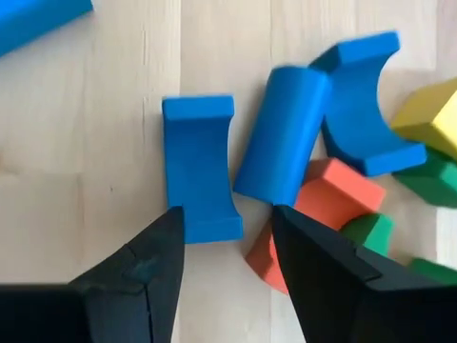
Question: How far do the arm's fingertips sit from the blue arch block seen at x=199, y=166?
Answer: The blue arch block seen at x=199, y=166 is 0.039 meters away.

